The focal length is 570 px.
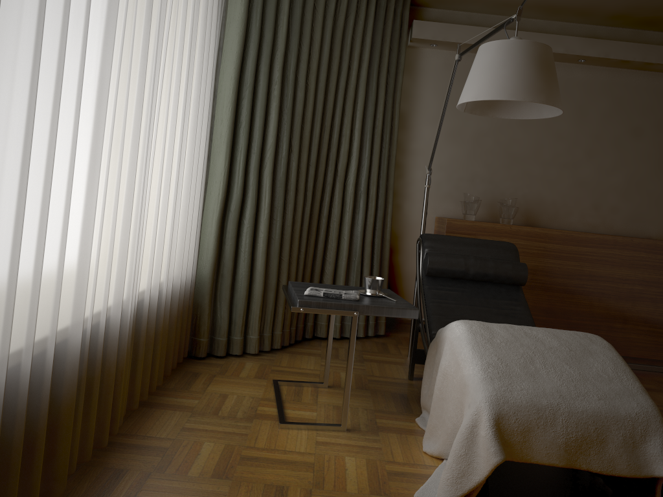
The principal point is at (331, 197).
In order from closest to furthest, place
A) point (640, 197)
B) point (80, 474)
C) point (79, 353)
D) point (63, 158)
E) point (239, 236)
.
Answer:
point (63, 158) → point (79, 353) → point (80, 474) → point (239, 236) → point (640, 197)

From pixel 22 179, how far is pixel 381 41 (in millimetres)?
3069

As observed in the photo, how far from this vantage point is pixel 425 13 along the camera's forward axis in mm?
4359

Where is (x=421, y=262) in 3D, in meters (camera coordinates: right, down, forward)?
(0.52, 0.38, 3.32)

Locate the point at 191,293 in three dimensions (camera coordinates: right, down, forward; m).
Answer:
(-0.73, 0.51, 3.00)

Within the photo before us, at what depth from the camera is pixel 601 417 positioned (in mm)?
1818

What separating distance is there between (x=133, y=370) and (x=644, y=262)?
133 inches

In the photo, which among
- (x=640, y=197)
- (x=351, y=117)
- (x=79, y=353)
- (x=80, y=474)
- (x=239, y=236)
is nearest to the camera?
(x=79, y=353)

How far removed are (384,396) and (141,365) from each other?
1209mm

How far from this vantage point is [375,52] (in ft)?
12.9

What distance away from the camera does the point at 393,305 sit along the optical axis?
8.01 feet

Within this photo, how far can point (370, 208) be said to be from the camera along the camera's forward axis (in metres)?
3.97

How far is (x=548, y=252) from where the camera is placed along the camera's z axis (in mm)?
3907

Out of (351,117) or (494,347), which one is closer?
(494,347)

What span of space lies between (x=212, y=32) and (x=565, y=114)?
110 inches

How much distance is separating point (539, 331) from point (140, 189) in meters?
1.60

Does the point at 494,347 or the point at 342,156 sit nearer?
the point at 494,347

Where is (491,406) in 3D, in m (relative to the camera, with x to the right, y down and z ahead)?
(0.51, 0.66, 1.82)

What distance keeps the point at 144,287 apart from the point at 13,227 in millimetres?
1055

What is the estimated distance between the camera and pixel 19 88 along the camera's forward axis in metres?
1.23

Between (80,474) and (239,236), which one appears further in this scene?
(239,236)

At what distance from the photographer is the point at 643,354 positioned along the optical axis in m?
3.90

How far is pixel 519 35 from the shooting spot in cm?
412
